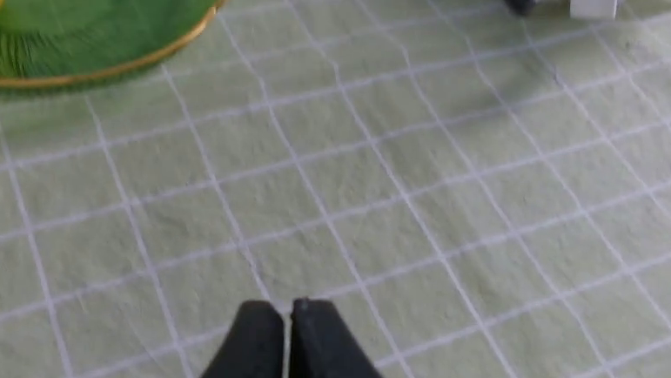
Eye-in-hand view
The distance between the lens and the surface at [247, 332] is 10 cm.
Along the camera's viewing axis, the surface at [232, 30] is 48 cm out.
The surface at [646, 314] sits 43 cm from the camera.
Measured point to point, the surface at [646, 314] and the surface at [482, 374] are 10 cm apart.
Looking through the camera, the surface at [211, 142] is about 43 cm away.
